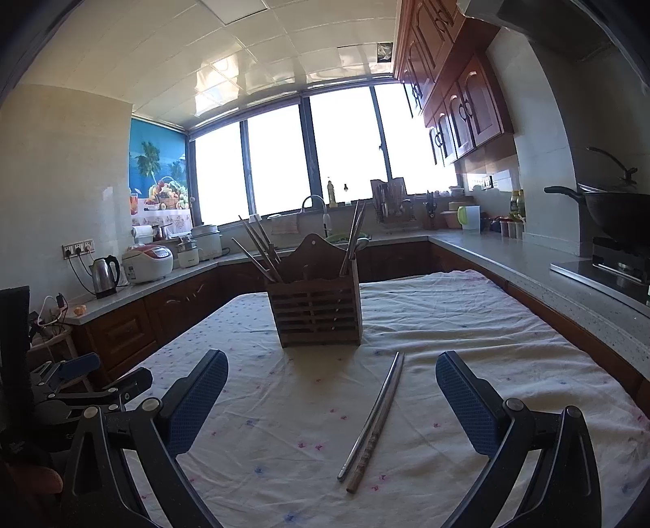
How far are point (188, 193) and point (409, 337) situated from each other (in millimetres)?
2678

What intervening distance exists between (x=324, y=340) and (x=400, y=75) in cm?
229.0

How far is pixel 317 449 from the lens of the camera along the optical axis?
0.20 meters

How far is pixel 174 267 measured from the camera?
5.510 feet

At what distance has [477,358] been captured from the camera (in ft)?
0.95

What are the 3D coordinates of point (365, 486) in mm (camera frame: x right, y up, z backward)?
(29, -168, -150)

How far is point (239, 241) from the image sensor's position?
87.58 inches

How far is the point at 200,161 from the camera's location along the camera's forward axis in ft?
7.43

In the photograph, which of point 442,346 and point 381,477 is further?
point 442,346

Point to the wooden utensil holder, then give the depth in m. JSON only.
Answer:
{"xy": [315, 313], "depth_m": 0.406}

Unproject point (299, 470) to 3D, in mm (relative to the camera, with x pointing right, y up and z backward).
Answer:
(-27, -171, -174)

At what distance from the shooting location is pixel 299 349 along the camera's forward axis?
412 millimetres

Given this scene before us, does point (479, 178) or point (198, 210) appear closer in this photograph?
point (479, 178)

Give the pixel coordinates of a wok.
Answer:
(618, 211)

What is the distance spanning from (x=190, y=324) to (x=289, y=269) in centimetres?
120.1

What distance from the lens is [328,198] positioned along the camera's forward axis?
6.968 feet

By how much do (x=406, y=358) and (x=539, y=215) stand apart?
2.684 ft

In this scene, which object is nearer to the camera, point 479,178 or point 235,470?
point 235,470

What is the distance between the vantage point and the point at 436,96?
115.0cm
